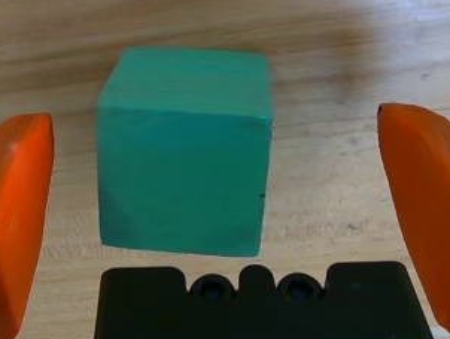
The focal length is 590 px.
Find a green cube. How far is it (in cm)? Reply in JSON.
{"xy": [187, 150], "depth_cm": 13.5}
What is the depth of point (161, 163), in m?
0.137
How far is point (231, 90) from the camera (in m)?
0.141
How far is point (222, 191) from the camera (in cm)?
13.8
